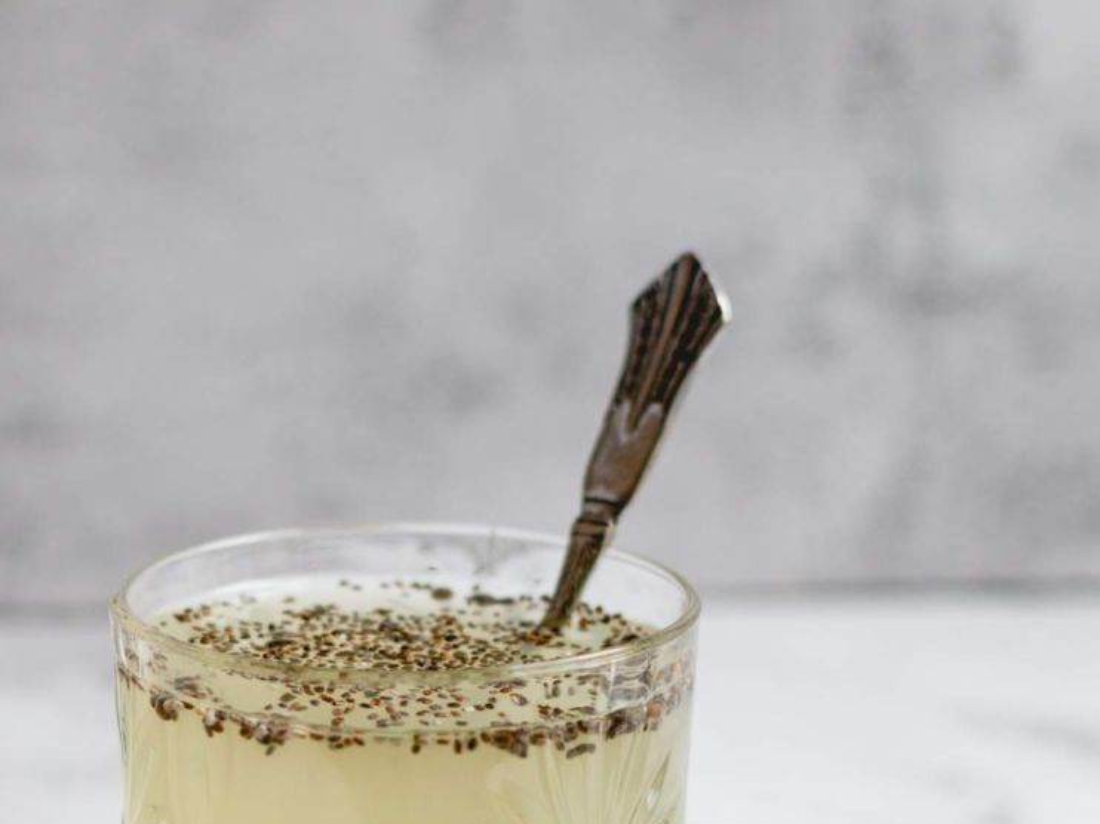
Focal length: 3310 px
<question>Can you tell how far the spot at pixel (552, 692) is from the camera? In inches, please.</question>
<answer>17 in</answer>
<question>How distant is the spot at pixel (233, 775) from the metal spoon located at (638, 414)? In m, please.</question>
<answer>0.08 m</answer>
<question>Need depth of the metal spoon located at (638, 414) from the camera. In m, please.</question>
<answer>0.47 m</answer>
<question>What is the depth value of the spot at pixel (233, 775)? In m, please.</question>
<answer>0.43 m</answer>
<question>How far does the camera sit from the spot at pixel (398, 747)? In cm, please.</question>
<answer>42 cm</answer>
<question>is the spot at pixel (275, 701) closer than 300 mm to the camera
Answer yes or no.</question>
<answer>No</answer>
